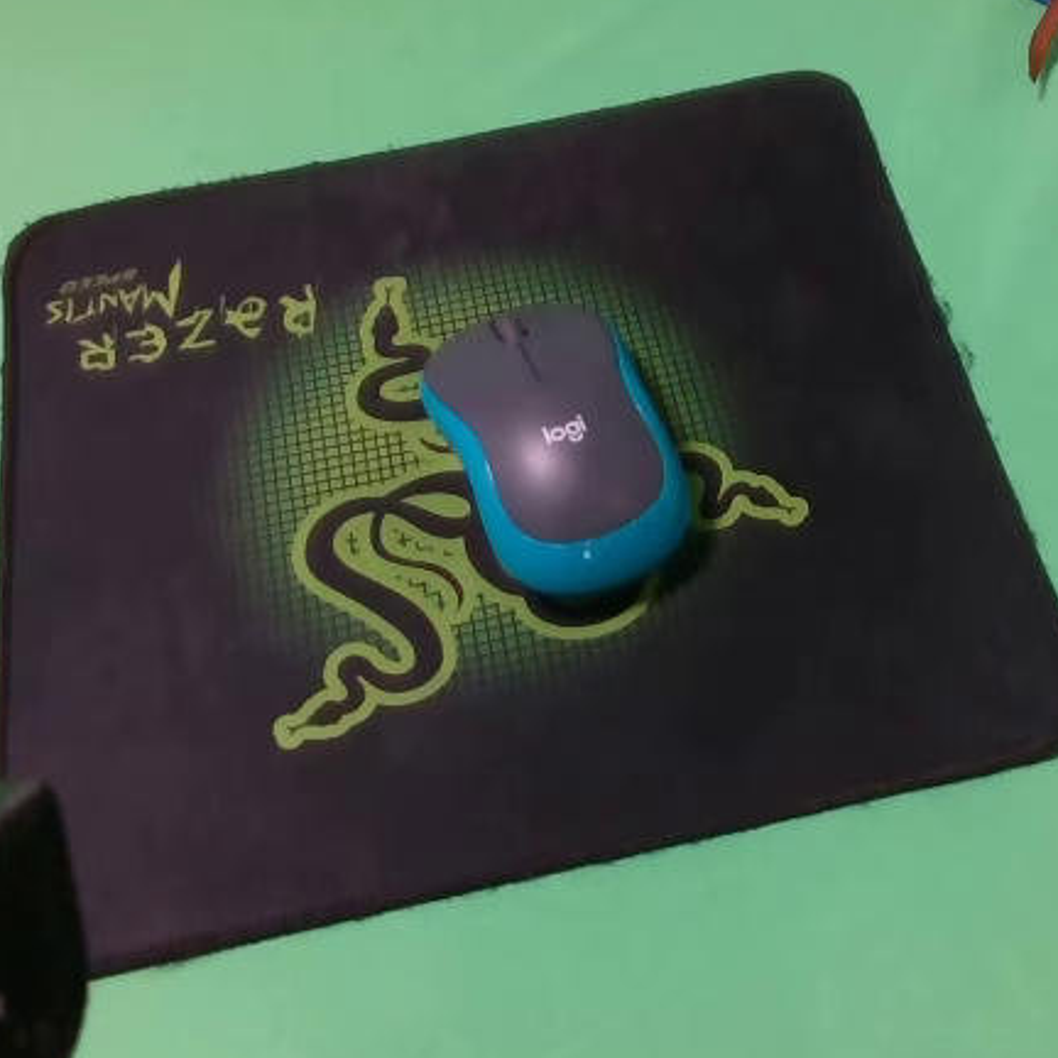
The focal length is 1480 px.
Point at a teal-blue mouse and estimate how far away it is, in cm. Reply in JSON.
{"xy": [552, 446], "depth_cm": 36.2}
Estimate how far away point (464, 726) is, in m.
0.364
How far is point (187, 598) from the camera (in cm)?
38.8
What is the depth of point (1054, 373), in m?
0.411
